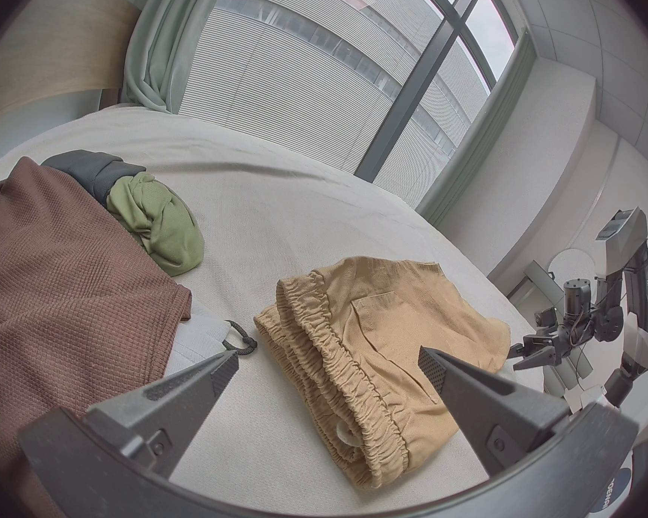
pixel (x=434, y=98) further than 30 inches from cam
yes
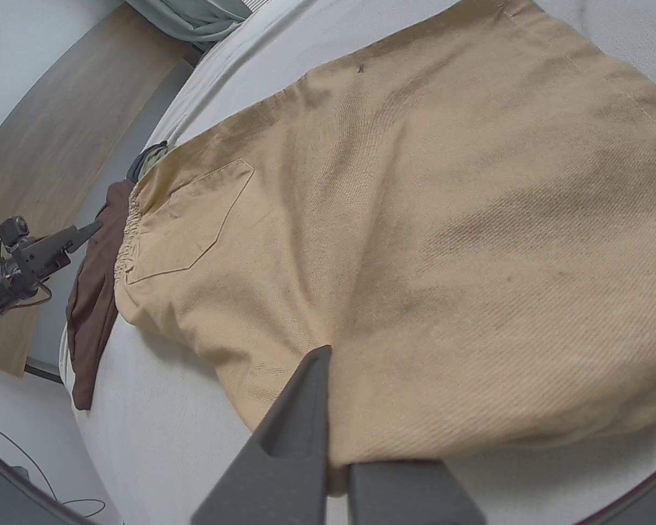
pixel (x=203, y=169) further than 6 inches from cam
yes
